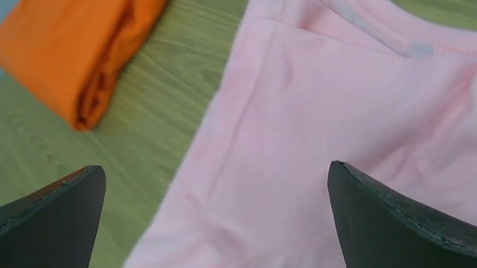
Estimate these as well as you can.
What distance along the pointing axis separates the jaws from the pink t-shirt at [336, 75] in centimeters? A rough figure will do.
11cm along the approach axis.
I'm aiming for the pink t-shirt: left or right from here?
Right, I think.
